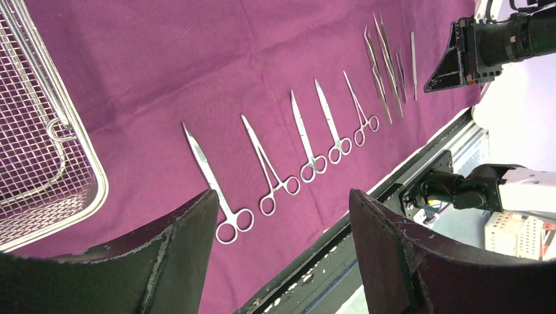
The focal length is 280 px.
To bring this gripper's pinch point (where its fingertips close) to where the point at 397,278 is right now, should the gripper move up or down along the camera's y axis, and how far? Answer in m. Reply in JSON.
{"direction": "down", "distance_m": 0.018}

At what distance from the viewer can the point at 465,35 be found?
0.414 m

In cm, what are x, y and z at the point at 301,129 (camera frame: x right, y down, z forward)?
(2.6, -3.9, 39.7)

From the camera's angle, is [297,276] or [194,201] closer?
[194,201]

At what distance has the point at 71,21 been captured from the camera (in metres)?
0.239

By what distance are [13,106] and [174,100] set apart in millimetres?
127

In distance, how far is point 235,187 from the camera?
35.2 cm

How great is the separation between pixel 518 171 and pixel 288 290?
44.3 cm

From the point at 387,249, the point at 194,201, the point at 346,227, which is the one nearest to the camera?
the point at 387,249

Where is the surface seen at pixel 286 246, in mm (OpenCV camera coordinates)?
(5, 131, 413)

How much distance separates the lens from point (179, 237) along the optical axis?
9.5cm

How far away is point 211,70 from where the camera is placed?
313 millimetres

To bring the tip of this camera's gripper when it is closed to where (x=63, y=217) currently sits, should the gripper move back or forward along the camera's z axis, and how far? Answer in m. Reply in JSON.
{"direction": "forward", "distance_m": 0.052}

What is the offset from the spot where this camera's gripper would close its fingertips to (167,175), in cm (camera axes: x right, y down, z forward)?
(-12.3, 0.0, 15.3)

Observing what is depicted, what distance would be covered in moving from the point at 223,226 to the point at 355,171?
0.791ft

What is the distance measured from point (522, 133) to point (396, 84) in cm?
46.4

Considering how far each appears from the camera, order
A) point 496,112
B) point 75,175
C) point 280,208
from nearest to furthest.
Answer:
point 75,175 → point 280,208 → point 496,112

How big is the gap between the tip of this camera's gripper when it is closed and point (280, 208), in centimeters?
25.4

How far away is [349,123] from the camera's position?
45.3 centimetres

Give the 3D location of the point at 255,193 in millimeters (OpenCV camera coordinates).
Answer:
(-36, 48, 370)

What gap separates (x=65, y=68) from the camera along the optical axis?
0.241 meters

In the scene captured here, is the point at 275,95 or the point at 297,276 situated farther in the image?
the point at 297,276

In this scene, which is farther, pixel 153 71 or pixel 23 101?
pixel 153 71

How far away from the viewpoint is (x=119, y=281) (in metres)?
0.061

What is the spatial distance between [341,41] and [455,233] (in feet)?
2.017

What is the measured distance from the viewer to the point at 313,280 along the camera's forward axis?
458mm

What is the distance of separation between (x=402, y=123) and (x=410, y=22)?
0.183m
